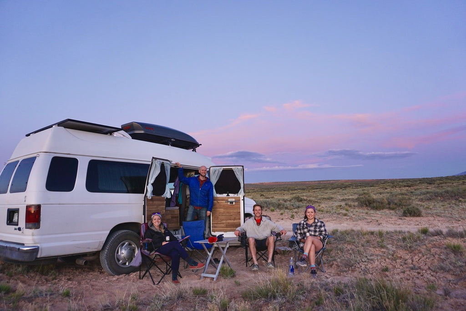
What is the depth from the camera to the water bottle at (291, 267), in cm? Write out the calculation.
Opposite edges: (291, 257), (291, 275)
Actual span parallel to the image plane: about 32.0 cm
Apparent span = 275 - 257 = 18 px
Focal length: about 330 px
Distance = focal length * actual span / apparent span = 330 * 32.0 / 18 = 586.7 cm
